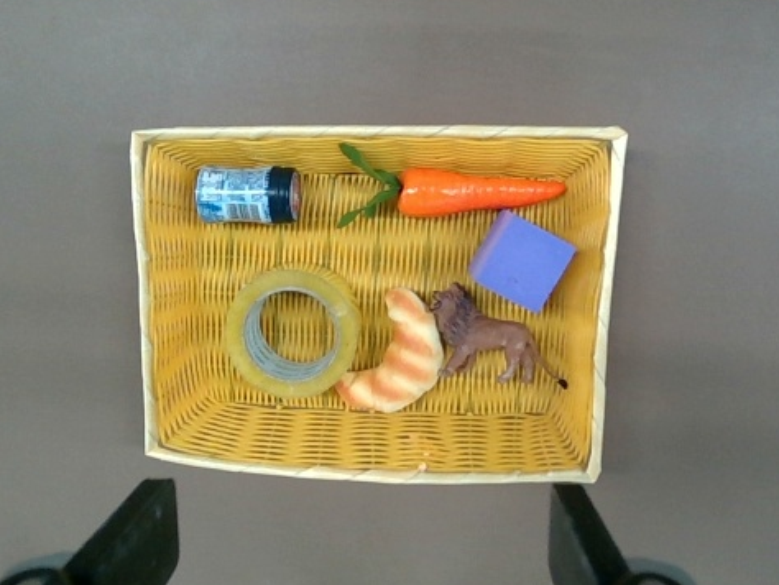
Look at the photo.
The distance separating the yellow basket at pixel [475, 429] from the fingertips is 42 centimetres.
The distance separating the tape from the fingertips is 40 centimetres.
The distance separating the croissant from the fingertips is 39 centimetres.
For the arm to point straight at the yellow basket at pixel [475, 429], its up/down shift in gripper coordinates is 13 centimetres down.
